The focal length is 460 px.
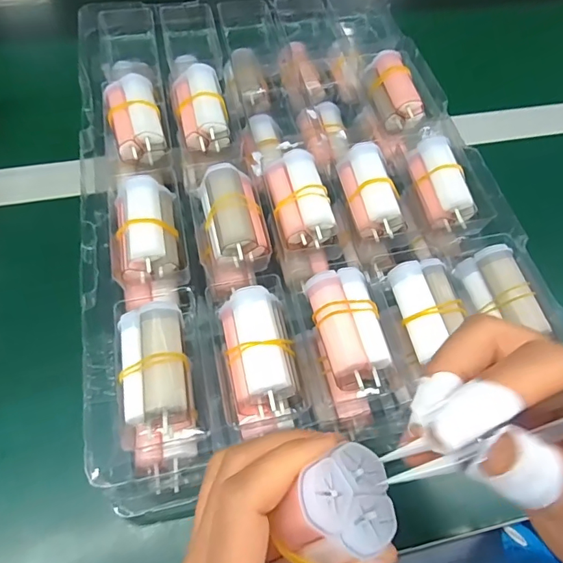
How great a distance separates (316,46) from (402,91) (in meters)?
0.142

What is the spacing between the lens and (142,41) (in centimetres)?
41.9

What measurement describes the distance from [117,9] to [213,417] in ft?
1.194

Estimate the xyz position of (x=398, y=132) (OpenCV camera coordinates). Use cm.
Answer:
(9.3, -11.9, 36.0)

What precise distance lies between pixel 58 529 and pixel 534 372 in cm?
26.4

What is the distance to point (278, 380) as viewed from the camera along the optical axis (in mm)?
236

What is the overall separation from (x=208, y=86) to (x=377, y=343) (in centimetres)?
22.3

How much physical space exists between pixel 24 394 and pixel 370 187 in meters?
0.276

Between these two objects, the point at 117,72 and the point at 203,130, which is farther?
the point at 117,72

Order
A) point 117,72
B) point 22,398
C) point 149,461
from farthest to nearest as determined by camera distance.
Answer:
point 117,72 > point 22,398 > point 149,461

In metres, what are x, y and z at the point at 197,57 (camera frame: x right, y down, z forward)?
(-0.078, -0.209, 0.422)

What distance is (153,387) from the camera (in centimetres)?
23.2

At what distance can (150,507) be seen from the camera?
0.246 m

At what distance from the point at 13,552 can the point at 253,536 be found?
0.604ft

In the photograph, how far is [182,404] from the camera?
0.773ft

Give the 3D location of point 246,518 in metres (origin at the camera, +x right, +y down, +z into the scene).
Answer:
(-0.012, 0.079, 0.153)

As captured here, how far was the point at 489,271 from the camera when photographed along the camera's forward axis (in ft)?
0.916

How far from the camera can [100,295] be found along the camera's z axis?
0.940 ft

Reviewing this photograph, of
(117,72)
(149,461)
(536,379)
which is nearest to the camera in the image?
(536,379)

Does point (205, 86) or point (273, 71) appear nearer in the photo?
point (205, 86)

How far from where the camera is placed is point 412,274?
27.5 centimetres

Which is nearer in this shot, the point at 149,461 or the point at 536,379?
the point at 536,379

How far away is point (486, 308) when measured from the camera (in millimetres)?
276
